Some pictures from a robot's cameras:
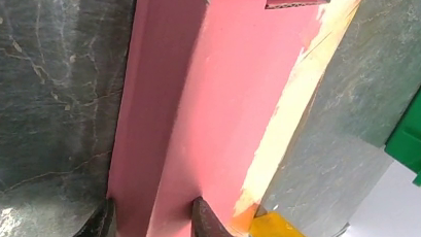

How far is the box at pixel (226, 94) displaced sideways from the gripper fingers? right by 0.8 inches
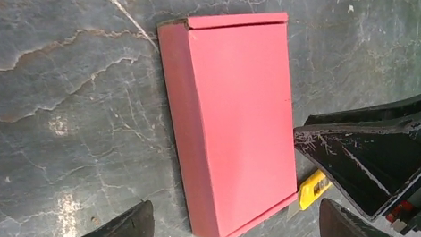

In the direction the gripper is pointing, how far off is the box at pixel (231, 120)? 2.6 inches
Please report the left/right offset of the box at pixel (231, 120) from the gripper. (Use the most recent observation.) left by 0.1 inches
